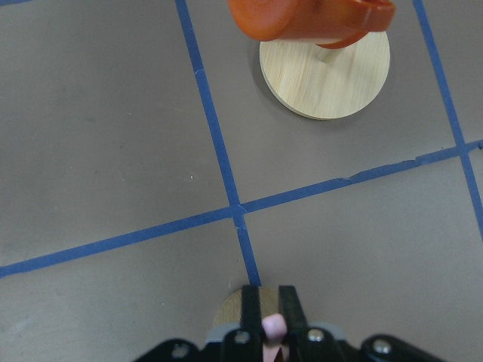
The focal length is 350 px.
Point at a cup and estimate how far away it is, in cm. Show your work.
Location: (333, 24)
Endpoints: (237, 24), (389, 24)
Size in pixels = 389 - 237 = 152 px
Physical size ≈ 8.2 cm
Depth = focal length * physical size / size in pixels = 350 * 8.2 / 152 = 18.9 cm
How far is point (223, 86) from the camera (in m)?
0.331
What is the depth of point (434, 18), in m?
0.357
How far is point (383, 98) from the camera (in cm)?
34.6
